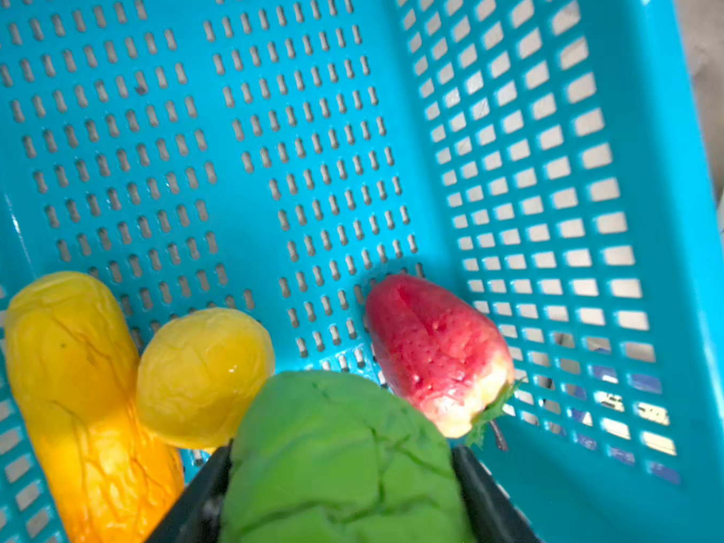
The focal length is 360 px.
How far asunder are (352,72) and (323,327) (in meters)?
0.125

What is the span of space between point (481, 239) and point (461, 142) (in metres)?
0.044

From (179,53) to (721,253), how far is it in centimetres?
21.8

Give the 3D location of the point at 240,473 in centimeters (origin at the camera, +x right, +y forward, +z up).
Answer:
(-2.5, 7.3, -3.8)

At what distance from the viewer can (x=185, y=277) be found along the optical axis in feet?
0.553

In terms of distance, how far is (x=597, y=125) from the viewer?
0.117 metres

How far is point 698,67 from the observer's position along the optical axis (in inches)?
9.51

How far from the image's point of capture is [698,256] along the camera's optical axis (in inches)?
4.28

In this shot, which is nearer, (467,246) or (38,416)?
(38,416)

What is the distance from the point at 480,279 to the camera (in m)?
0.183

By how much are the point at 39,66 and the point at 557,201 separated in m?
0.224

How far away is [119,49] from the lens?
0.158 metres

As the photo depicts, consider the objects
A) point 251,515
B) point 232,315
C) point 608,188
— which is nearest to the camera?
point 251,515

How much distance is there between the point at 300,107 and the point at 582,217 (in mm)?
132

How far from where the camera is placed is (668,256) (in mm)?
112

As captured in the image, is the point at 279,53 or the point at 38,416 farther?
the point at 279,53

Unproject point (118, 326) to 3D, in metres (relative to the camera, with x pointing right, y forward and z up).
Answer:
(-0.099, 0.142, -0.021)

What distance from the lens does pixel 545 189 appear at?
138 millimetres

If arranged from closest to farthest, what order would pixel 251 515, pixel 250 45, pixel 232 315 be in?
pixel 251 515 < pixel 232 315 < pixel 250 45

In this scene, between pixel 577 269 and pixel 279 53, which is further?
pixel 279 53

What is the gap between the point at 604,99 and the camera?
0.113 metres

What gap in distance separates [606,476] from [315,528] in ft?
0.471

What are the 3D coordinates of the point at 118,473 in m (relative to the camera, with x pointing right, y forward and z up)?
(-0.091, 0.131, -0.070)
